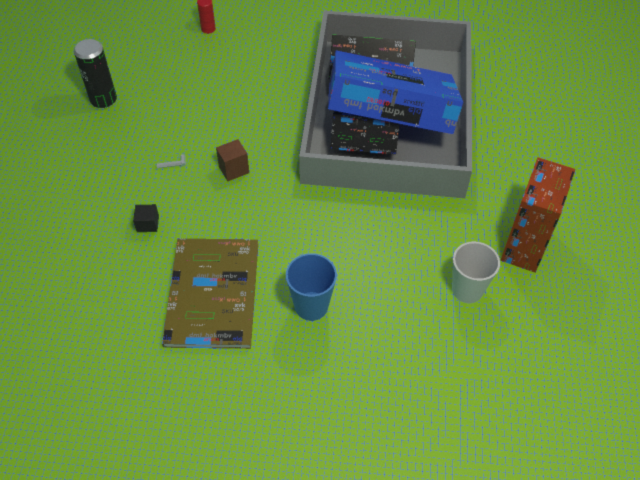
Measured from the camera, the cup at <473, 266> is 1.25 m away.
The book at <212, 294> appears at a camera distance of 1.24 m.
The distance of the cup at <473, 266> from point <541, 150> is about 0.33 m.
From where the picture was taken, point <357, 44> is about 1.48 m away.
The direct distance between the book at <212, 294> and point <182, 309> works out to 0.05 m.
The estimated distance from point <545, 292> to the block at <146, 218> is 0.68 m.
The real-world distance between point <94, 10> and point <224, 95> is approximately 0.40 m.
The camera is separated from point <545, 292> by 1.26 m.
